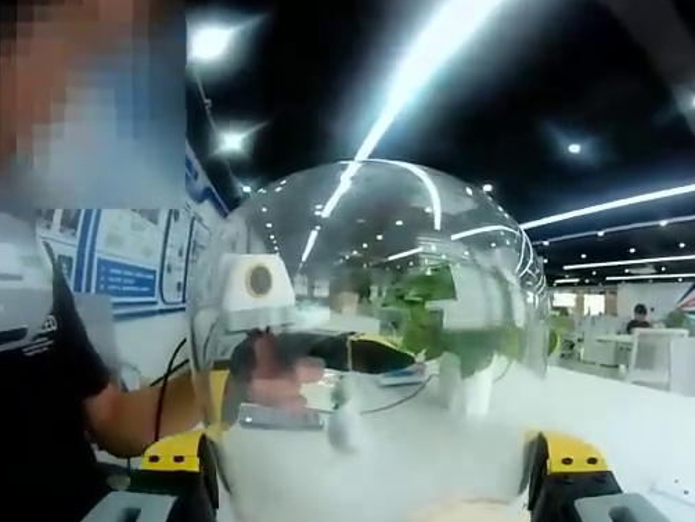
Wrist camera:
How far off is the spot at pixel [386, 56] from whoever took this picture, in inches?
It's roughly 75 inches from the lens.
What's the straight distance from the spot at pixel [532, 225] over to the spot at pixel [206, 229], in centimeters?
Close to 502 centimeters.
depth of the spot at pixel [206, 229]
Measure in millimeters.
It's 3967 millimeters away.
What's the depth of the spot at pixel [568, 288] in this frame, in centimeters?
454 centimeters from the camera.
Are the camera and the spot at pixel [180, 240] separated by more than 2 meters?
yes
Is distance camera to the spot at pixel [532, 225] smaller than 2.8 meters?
no
